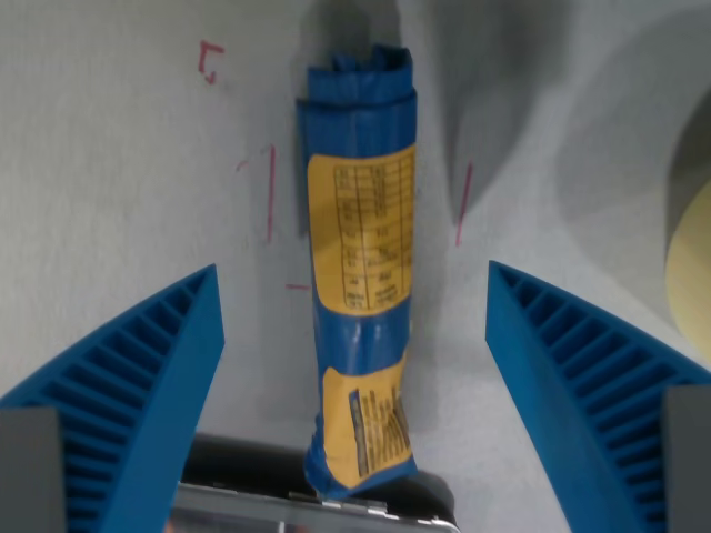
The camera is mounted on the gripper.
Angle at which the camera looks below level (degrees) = 66 deg
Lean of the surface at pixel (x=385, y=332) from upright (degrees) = 64 deg
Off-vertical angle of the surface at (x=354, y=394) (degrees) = 81 deg
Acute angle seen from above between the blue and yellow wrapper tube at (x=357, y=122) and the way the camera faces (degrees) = 1 deg
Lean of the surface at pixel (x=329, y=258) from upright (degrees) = 58 deg
